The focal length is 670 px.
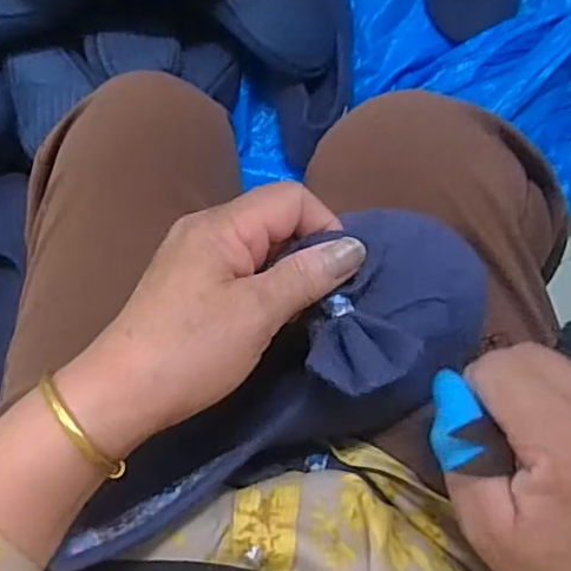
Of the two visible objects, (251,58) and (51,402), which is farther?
(251,58)

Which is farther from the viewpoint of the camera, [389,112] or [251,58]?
[251,58]

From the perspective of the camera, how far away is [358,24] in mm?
793

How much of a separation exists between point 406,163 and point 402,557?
7.43 inches

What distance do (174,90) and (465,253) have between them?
17.6 centimetres

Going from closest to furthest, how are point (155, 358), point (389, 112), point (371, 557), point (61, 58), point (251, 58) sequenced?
point (155, 358) → point (371, 557) → point (389, 112) → point (61, 58) → point (251, 58)

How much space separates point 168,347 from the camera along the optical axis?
0.25 m

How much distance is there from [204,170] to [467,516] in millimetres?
220

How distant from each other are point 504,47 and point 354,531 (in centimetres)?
61.1

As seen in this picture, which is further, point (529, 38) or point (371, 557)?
point (529, 38)

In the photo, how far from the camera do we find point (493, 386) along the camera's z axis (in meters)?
0.27

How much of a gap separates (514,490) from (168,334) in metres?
0.14

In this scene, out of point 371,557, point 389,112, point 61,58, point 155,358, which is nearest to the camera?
point 155,358

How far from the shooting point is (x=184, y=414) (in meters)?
0.26

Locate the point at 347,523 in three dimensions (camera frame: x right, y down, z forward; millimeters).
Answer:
(27, 109, 313)

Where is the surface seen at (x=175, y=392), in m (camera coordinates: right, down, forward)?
(-0.043, 0.041, 0.253)

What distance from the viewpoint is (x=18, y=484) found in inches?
9.55

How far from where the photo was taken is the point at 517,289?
35.1 cm

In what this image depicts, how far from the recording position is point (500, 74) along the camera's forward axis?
75.3 cm

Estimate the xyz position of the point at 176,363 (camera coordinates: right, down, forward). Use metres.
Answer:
(-0.042, 0.030, 0.252)

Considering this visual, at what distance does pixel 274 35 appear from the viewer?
0.74 meters

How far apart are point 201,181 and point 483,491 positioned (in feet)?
0.69

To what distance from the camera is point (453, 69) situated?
0.76 meters
